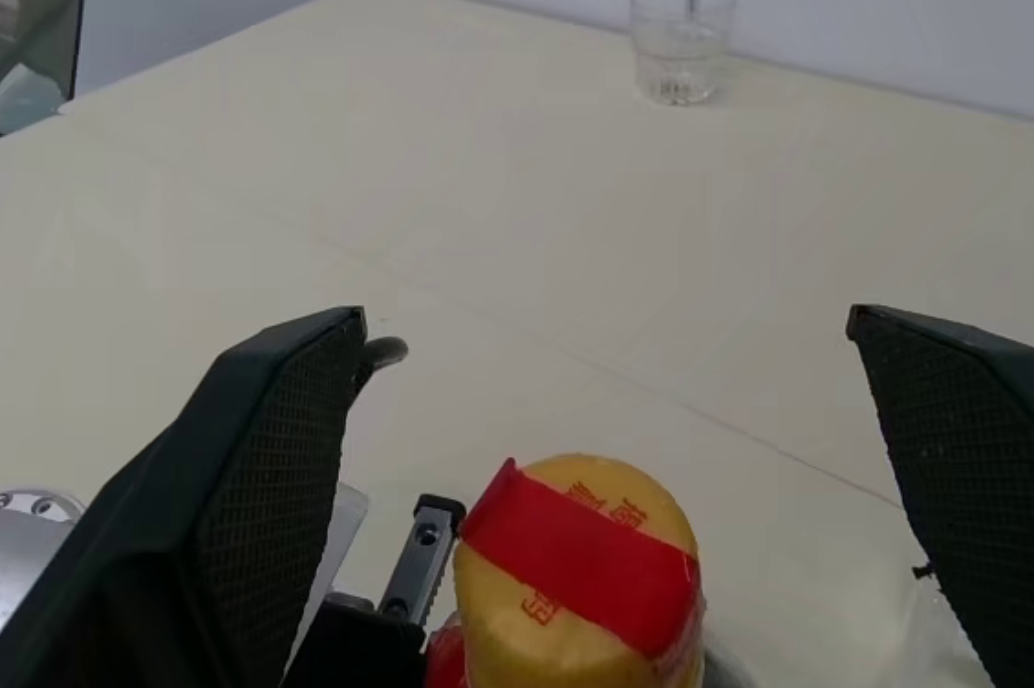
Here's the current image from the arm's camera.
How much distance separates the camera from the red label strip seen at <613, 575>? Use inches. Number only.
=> 3.6
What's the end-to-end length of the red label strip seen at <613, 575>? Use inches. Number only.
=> 1.3
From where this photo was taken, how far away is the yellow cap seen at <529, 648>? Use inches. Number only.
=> 3.4
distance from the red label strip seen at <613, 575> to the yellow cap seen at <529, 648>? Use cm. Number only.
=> 1.4
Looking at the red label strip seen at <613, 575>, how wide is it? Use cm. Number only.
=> 1.2
